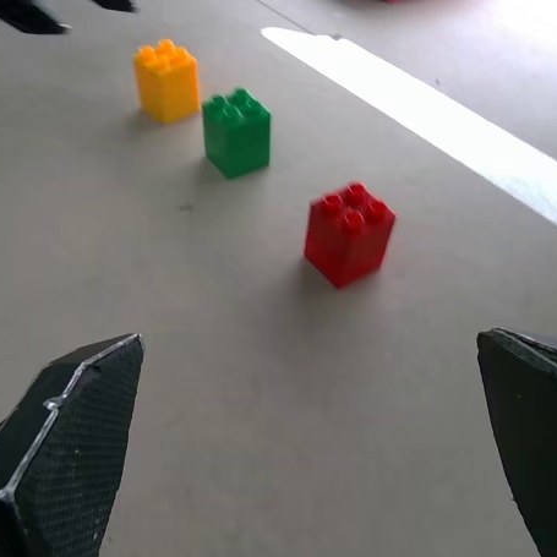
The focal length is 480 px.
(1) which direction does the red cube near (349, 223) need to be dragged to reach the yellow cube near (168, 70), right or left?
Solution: left
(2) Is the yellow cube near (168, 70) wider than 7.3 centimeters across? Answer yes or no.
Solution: no
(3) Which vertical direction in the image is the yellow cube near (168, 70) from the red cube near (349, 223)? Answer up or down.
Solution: up
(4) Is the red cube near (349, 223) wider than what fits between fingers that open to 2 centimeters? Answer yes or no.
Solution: yes
